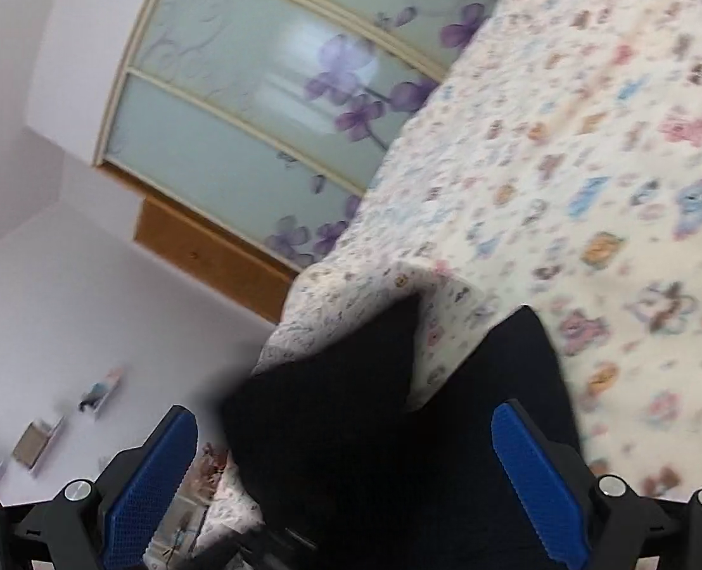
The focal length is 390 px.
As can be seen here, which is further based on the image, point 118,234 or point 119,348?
point 118,234

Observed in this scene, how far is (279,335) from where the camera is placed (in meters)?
1.265

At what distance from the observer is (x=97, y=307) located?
9.062ft

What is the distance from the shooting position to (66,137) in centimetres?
225.7

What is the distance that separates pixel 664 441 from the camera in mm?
126

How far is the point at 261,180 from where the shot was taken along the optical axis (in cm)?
238.0

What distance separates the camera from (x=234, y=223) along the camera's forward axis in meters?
2.590

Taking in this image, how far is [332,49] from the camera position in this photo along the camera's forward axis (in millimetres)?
1867

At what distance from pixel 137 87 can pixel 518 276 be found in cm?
267.8

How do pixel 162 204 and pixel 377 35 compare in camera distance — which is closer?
pixel 377 35

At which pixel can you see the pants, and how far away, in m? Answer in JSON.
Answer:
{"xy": [410, 489], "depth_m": 0.271}

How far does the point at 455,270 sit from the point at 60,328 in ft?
10.177

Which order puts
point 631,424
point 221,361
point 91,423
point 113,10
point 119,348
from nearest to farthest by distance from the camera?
point 631,424 → point 113,10 → point 91,423 → point 119,348 → point 221,361

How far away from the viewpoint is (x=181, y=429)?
0.317ft

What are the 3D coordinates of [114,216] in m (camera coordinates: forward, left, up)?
(3.257, 2.284, 0.686)

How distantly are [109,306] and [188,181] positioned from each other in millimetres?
1350

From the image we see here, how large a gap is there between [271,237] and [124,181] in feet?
3.921

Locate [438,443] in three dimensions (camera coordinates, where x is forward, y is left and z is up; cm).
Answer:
(28.4, -6.9, -12.4)
